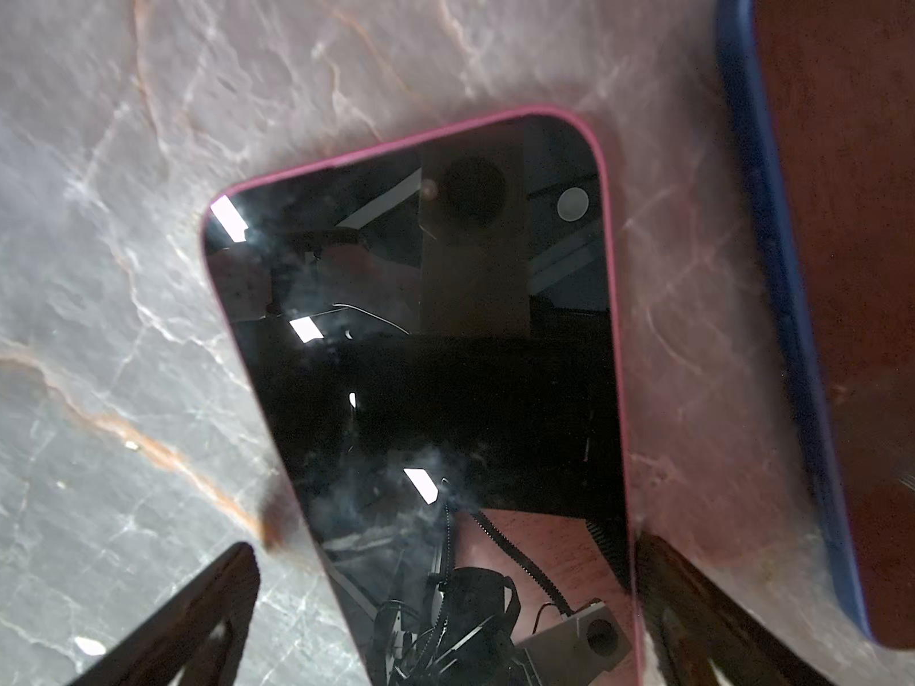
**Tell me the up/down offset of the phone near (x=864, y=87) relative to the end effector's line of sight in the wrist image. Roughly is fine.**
94mm up

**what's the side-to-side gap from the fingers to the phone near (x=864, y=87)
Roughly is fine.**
61mm to the right

